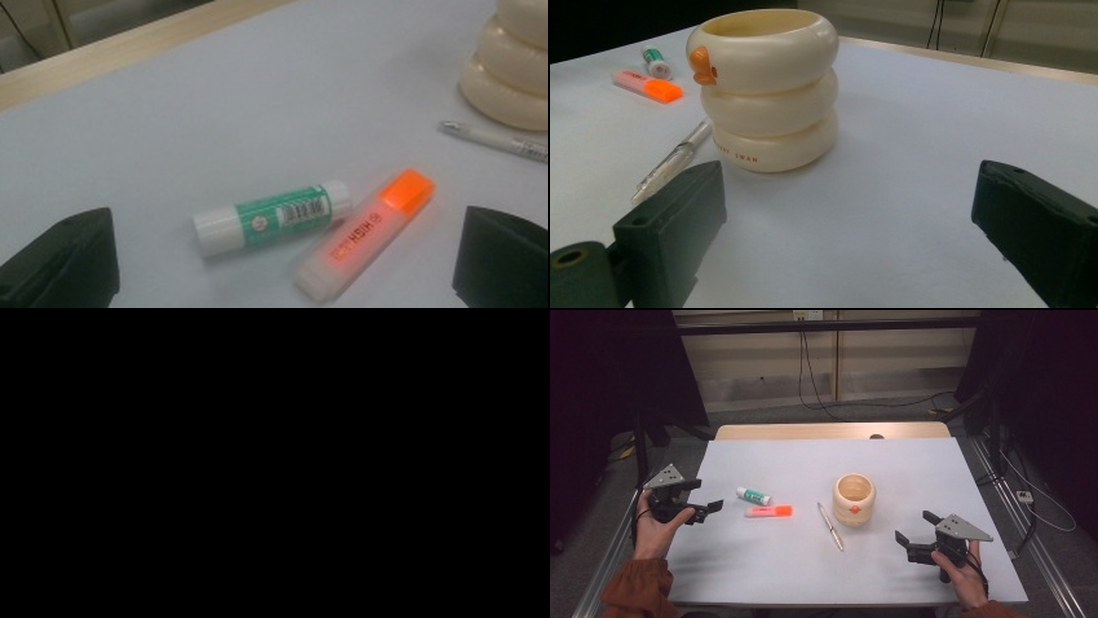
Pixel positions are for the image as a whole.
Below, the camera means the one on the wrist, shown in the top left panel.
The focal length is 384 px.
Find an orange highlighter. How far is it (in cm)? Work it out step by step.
Pixel: (363, 231)
Edges: (349, 219), (382, 251)
Apparent span = sqrt((382 - 349)**2 + (251 - 219)**2) = 46 px
True span ~ 2.7 cm
Depth = focal length * true span / apparent span = 384 * 2.7 / 46 = 22.5 cm
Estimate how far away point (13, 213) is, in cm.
25.0
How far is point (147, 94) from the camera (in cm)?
33.4
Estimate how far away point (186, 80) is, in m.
0.35
